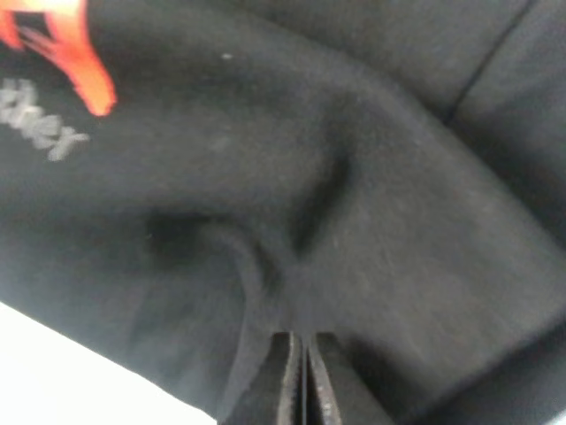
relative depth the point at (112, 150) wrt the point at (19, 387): -77 mm
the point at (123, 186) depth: 154 mm
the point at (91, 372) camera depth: 208 mm
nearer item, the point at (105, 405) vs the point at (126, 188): The point at (126, 188)
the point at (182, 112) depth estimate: 142 mm
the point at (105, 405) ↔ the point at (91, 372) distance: 16 mm
